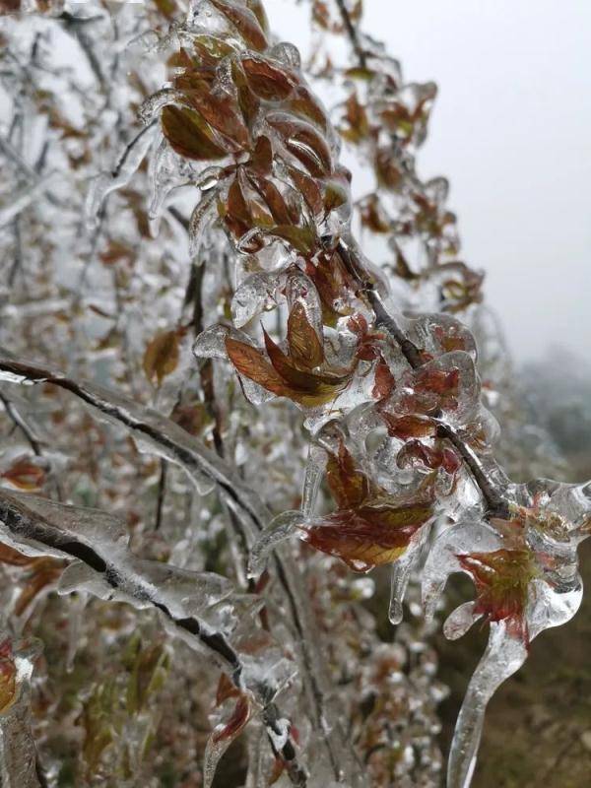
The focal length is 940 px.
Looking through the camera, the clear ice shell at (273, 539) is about 25.4 cm away.
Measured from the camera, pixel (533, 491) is 23.7 cm away.
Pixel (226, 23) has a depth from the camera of 26.1 cm.
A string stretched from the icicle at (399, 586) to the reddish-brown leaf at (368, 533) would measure 2.1 cm.
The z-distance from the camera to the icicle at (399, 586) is 24.9 cm.
